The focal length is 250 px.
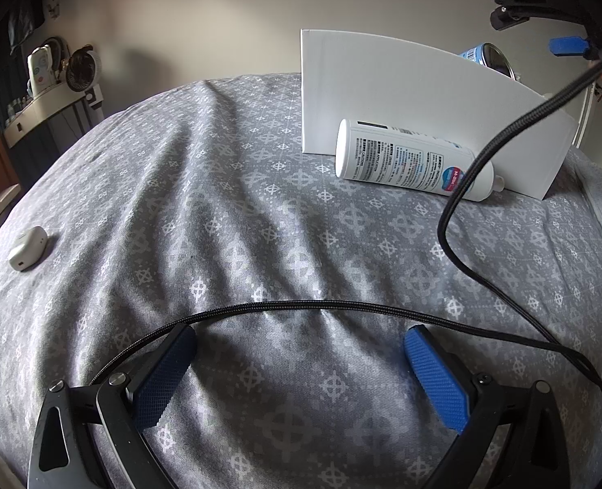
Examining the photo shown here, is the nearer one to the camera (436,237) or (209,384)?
(209,384)

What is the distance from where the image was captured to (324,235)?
5.74 inches

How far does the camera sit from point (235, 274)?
12.9 centimetres

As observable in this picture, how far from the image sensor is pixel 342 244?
142mm

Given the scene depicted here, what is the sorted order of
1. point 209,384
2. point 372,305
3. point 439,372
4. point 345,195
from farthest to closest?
point 345,195, point 372,305, point 209,384, point 439,372

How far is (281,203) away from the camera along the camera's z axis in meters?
0.164

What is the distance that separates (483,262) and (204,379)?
0.177 meters

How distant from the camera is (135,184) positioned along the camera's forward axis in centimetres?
18.6

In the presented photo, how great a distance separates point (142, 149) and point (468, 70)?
337 mm

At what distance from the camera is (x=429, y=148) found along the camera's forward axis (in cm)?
15.2

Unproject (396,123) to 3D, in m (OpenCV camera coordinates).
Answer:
(0.076, -0.097, 0.173)

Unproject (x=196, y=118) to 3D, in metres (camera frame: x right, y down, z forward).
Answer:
(-0.143, -0.175, 0.291)

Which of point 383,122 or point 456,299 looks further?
point 383,122

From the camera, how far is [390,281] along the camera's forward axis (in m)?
0.127

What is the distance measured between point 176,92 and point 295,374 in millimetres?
582

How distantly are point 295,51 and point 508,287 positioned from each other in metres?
1.151

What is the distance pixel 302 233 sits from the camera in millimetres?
147

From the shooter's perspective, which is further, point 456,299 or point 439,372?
point 456,299

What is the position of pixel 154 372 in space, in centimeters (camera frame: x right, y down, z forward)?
(-5.0, 4.3, 6.6)

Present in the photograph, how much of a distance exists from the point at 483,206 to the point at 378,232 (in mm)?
118

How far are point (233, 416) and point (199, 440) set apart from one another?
0.066 ft

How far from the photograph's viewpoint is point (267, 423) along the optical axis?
82 millimetres

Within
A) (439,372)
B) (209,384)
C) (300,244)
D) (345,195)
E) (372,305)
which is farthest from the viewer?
(345,195)
